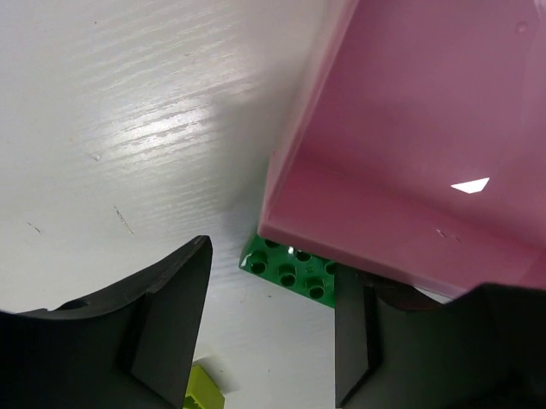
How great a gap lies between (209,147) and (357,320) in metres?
0.101

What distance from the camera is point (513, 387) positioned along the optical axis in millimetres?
31

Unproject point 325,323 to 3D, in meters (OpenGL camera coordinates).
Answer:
(0.029, -0.067, -0.190)

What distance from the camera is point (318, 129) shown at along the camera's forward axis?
14.5 centimetres

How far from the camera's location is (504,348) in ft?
0.109

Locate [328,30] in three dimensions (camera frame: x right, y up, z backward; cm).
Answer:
(2.2, 6.8, -13.2)

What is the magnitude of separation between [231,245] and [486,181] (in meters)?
0.125

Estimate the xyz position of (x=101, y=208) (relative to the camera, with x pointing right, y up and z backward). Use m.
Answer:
(-0.084, -0.002, -0.165)

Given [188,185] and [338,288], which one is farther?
[188,185]

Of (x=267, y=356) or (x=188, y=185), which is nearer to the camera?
(x=188, y=185)

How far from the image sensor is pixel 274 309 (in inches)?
7.35

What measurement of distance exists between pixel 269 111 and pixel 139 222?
0.276 feet

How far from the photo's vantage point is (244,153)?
15.4cm

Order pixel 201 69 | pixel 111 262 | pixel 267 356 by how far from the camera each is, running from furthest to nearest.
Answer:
pixel 267 356
pixel 111 262
pixel 201 69

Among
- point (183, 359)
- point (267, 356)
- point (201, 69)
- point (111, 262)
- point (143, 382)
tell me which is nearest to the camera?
point (143, 382)

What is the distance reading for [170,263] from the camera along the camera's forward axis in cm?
11.2

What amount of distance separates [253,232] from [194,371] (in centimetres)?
9.8

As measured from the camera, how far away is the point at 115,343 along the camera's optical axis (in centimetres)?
7.0

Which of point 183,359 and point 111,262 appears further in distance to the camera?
point 111,262

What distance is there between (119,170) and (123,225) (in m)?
0.029

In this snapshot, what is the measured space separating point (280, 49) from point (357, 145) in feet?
0.168

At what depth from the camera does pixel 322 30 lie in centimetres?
13.4

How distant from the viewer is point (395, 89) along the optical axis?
140 mm
